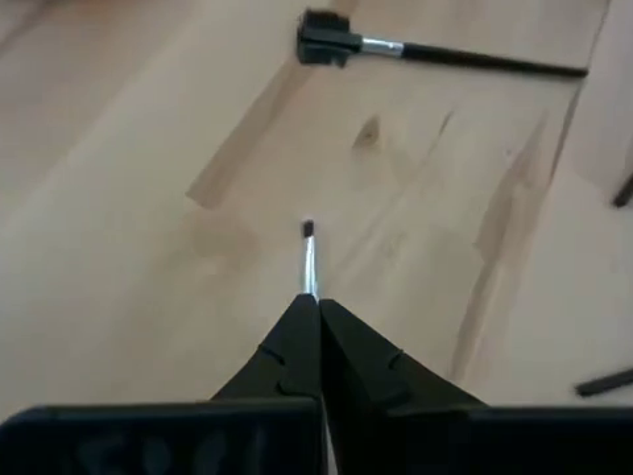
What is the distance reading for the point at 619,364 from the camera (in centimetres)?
16.7

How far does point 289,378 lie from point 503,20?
238 mm

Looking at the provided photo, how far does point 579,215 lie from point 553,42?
0.104 metres

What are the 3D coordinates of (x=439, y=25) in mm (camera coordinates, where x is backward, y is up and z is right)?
(-215, 104, 60)

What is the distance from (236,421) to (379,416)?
0.032 meters

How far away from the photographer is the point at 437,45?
0.209 m

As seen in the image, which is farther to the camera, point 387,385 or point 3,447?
point 387,385

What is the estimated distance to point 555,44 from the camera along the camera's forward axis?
0.236 m

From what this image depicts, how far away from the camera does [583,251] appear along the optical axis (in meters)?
0.184

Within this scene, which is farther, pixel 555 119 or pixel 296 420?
pixel 555 119

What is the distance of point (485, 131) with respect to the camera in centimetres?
19.6

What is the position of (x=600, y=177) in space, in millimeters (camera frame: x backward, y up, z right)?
(-206, 28, 131)

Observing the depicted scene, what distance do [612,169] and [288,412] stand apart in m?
0.230

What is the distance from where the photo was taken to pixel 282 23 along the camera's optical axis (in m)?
0.191

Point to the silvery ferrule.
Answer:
(310, 275)

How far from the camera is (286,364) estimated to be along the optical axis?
7.0cm

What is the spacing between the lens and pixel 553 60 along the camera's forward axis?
231 millimetres

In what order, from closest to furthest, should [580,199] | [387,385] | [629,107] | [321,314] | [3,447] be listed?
[3,447], [387,385], [321,314], [580,199], [629,107]
